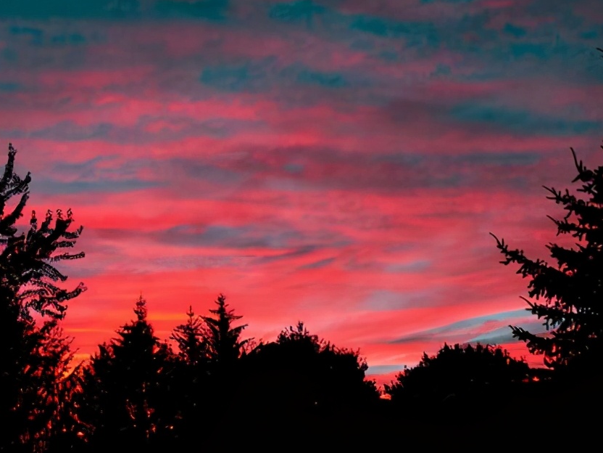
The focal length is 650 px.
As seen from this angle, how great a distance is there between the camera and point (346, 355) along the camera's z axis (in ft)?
260

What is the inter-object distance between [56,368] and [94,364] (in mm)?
9862

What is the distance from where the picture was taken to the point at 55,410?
133ft

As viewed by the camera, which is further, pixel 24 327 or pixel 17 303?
pixel 24 327

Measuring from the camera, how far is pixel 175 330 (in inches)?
2223

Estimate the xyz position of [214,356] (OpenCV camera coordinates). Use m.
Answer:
(-7.62, 11.41, 56.50)

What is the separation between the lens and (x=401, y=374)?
260ft

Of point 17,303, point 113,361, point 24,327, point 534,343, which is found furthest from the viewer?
point 113,361

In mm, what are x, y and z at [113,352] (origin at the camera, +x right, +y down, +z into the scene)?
(-14628, 9776, 49515)

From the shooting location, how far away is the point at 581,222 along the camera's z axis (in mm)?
24812

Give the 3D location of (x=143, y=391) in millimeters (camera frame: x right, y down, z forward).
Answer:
(-11903, 12382, 47992)

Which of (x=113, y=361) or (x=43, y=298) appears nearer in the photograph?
(x=43, y=298)

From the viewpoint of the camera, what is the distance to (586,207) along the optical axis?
24566 mm

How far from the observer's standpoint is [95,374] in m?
51.0

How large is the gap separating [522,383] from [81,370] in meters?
45.9

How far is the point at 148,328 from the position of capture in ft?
163

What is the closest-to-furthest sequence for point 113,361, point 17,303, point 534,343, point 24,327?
point 534,343
point 17,303
point 24,327
point 113,361

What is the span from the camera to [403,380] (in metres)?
76.4

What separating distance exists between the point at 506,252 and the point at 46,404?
29.2 m

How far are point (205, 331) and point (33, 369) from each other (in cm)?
2172

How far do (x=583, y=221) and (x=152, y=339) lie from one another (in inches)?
1352

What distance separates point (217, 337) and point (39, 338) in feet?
72.5
